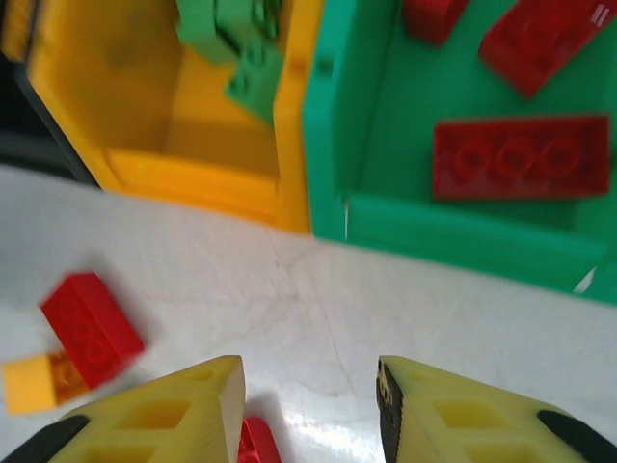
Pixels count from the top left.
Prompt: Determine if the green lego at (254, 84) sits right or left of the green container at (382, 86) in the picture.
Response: left

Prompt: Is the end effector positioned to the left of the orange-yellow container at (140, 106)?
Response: nope

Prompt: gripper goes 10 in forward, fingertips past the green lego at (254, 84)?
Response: yep

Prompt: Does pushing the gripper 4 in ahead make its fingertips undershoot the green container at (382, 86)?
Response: yep

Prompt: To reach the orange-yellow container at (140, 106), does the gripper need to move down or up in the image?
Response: up

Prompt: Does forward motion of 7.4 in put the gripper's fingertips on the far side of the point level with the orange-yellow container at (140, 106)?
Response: yep

